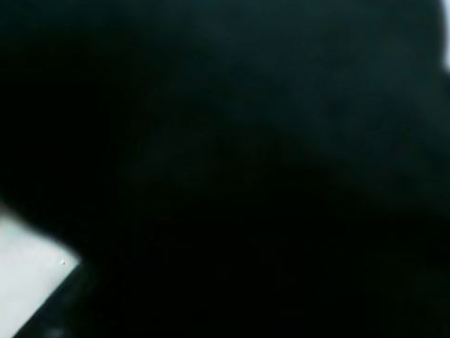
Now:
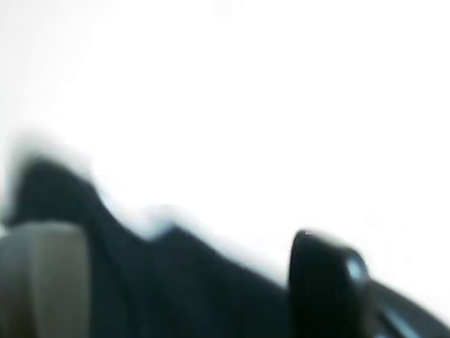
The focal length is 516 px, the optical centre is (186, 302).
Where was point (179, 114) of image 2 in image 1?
out of view
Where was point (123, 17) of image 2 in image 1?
out of view
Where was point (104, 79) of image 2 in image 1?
out of view
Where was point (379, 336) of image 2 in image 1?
on the gripper
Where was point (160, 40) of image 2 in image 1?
out of view
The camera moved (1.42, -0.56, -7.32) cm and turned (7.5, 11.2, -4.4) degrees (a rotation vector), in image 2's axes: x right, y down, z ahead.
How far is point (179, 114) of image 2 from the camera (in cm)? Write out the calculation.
In image 1: out of view, so can't triangulate
Depth ≈ 34.8 cm
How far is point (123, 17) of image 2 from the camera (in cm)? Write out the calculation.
In image 1: out of view, so can't triangulate
Depth ≈ 40.3 cm
